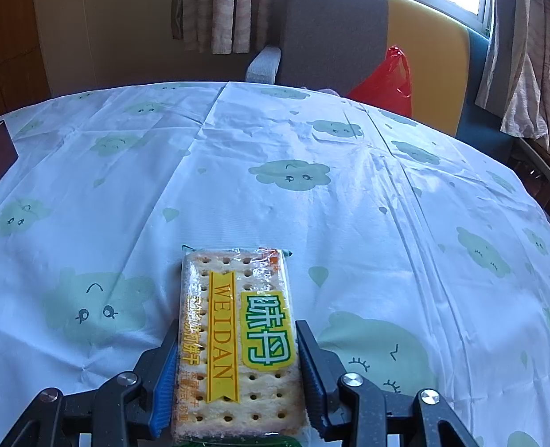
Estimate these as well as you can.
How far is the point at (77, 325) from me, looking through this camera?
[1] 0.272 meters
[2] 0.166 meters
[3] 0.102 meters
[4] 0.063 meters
3
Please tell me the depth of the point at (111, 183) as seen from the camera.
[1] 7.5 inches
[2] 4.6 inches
1
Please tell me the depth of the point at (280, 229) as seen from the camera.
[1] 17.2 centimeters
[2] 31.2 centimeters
1
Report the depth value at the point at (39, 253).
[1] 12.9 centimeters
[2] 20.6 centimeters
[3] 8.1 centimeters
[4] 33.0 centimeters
1
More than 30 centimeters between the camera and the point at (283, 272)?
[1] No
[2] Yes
1
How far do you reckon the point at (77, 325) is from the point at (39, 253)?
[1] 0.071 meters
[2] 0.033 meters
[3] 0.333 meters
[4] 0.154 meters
1
